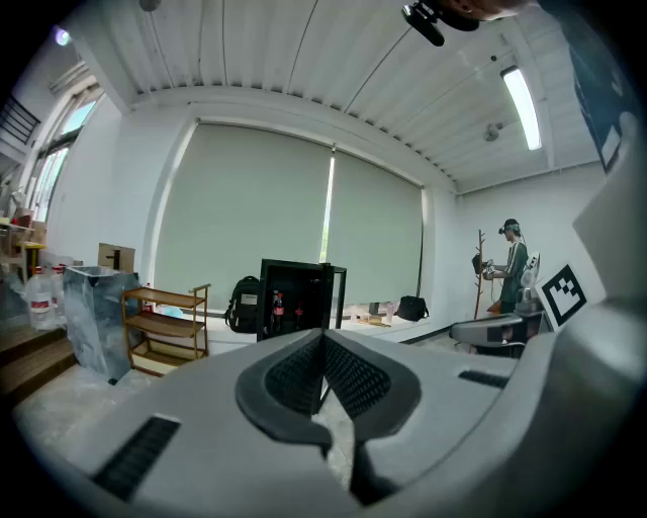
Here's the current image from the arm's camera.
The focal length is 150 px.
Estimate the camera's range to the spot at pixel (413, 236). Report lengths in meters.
2.24 metres

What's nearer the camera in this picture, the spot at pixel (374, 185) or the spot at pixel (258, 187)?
The spot at pixel (258, 187)

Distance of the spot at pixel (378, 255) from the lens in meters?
1.95 metres

